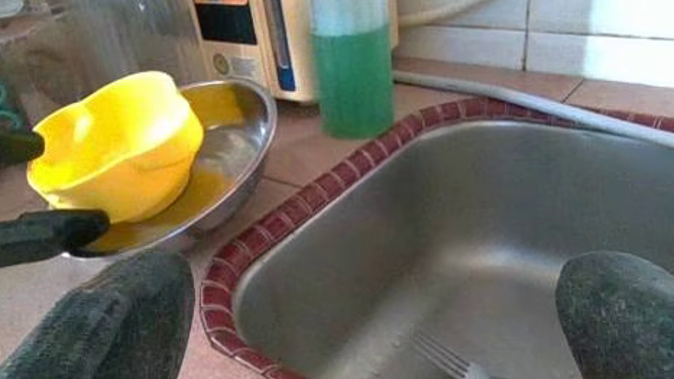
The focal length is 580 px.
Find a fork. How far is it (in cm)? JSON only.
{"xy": [467, 372], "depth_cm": 46.0}
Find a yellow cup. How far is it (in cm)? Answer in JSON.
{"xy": [107, 168], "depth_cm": 32.5}
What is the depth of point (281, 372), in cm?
27.1
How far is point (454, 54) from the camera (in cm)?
58.6
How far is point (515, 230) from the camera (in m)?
0.52
